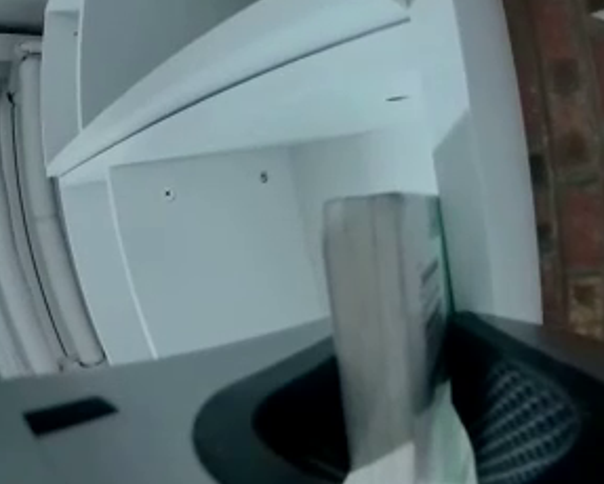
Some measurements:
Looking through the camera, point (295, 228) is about 19.0 inches away.
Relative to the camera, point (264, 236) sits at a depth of 17.4 inches.
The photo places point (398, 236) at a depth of 2.9 inches.
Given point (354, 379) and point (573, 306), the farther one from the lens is point (573, 306).
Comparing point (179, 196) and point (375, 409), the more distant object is point (179, 196).
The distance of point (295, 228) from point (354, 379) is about 15.8 inches.
